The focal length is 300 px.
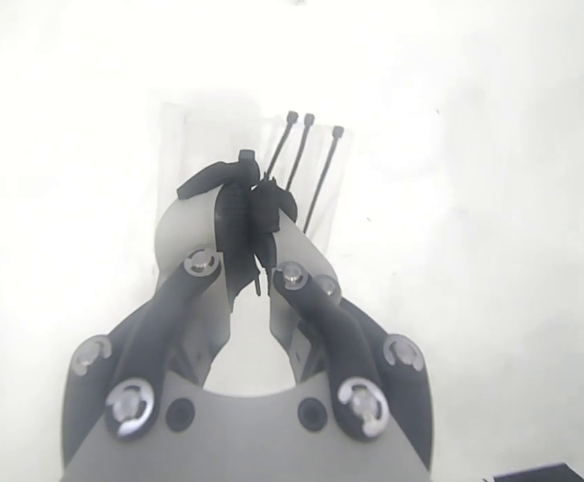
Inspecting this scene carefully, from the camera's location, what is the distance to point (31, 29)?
138mm

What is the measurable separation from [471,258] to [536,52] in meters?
0.13

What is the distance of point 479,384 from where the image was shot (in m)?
0.29

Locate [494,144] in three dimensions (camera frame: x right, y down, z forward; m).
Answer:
(0.126, -0.064, 0.205)

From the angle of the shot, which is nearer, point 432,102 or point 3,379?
point 432,102

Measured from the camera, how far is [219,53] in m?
0.16

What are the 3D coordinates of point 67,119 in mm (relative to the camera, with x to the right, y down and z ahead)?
(-135, -73, 160)

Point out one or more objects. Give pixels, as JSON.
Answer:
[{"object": "zip tie", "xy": [258, 288]}, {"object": "loose zip ties", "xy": [324, 174]}, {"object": "clear bag", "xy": [170, 137]}]

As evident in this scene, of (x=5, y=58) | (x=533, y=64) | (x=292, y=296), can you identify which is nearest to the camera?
(x=292, y=296)

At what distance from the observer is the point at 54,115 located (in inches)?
6.21

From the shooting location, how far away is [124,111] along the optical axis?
0.535 feet

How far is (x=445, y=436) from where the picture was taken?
0.31 metres

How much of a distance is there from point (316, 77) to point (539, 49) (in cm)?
13.1

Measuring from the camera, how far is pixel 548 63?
18.8 cm

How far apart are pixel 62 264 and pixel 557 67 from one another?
33.6 cm

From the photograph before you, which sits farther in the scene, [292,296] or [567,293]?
[567,293]

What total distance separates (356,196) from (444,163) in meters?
0.06

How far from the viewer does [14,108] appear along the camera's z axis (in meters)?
0.15
